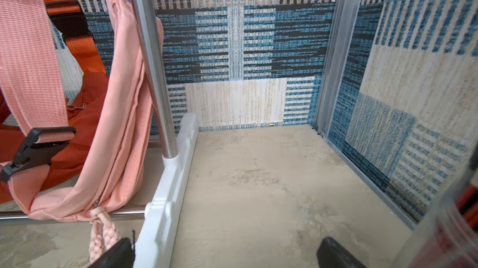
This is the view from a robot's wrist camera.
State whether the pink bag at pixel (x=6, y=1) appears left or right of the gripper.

left

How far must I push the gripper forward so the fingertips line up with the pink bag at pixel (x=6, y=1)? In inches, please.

5.1 inches

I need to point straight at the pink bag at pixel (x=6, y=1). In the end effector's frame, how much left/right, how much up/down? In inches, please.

7.4 inches to the left, 4.5 inches up

